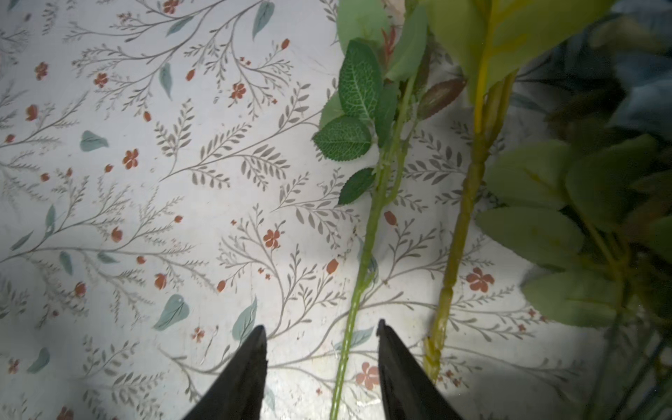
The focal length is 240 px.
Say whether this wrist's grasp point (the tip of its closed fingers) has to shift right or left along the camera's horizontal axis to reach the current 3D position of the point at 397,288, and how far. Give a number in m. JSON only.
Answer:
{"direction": "right", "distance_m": 0.049}

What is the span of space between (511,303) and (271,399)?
0.166 metres

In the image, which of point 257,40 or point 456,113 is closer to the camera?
point 456,113

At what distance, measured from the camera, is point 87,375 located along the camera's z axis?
18.8 cm

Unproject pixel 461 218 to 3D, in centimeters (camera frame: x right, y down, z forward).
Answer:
(8.2, 0.8, 14.1)

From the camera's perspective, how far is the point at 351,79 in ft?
0.533

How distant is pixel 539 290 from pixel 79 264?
338 millimetres

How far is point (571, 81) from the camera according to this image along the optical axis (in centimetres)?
13.6

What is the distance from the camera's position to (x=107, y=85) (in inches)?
8.38

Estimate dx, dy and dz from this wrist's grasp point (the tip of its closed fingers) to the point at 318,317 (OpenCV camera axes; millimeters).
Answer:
(-3, 22, 67)

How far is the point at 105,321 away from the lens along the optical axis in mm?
190

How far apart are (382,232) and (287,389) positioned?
119mm

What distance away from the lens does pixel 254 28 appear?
192mm

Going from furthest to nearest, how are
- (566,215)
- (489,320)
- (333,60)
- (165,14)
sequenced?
(165,14), (333,60), (489,320), (566,215)

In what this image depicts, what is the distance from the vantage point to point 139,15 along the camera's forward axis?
214 millimetres

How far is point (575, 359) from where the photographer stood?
0.438 feet

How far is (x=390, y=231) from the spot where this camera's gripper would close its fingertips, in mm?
85

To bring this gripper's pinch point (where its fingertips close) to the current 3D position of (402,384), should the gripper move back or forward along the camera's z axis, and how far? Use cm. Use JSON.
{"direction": "back", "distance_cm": 2.8}

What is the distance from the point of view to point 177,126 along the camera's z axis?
196mm

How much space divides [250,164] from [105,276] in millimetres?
150

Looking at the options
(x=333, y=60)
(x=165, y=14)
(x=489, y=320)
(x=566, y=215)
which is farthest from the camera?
(x=165, y=14)

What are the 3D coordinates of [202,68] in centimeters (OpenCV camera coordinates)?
(-10.1, -10.7, 19.7)

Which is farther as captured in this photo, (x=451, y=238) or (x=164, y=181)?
(x=164, y=181)

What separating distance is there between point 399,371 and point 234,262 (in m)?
0.139

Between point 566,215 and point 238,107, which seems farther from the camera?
point 238,107

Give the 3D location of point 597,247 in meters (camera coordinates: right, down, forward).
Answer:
(0.135, 0.020, 0.116)

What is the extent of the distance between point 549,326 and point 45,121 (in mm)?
427
